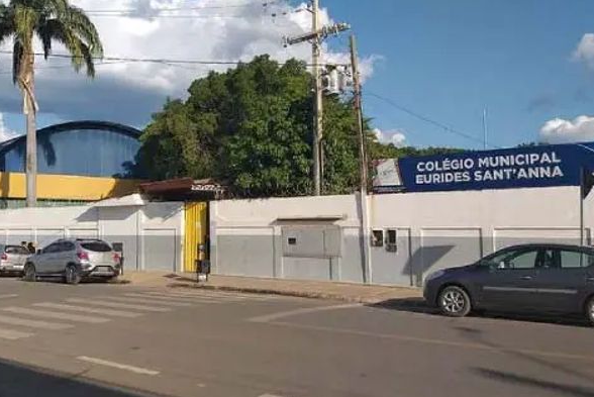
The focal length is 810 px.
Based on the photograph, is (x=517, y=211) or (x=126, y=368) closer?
(x=126, y=368)

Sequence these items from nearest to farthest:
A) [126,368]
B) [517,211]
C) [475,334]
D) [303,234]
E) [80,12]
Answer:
[126,368], [475,334], [517,211], [303,234], [80,12]

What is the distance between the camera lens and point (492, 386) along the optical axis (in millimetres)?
8771

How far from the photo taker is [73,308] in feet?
58.4

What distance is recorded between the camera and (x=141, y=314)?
16519 mm

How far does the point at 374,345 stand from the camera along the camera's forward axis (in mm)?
11893

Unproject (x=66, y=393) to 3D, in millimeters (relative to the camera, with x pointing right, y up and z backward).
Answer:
(-2443, -2063, -8606)

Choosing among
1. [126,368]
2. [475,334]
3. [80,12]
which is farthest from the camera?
[80,12]

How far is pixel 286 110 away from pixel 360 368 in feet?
69.0

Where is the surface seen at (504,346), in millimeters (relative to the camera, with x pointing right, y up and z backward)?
(3035, -2171, -11908)

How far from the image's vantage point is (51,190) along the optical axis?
45.4m

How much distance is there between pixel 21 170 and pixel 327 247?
31.0 m

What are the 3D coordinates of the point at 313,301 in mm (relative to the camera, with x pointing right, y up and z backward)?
(415, -2563, -20237)

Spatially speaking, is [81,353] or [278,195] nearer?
[81,353]

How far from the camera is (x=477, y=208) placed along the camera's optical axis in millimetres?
21504

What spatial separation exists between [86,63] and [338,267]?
19.8 m

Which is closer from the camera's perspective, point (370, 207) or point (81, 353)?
point (81, 353)

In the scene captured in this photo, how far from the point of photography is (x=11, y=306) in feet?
60.9

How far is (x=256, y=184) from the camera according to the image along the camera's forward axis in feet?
95.3

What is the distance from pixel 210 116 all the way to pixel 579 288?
106 ft

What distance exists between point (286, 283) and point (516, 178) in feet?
24.5

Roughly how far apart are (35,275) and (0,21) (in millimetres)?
15106

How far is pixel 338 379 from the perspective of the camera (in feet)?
30.2
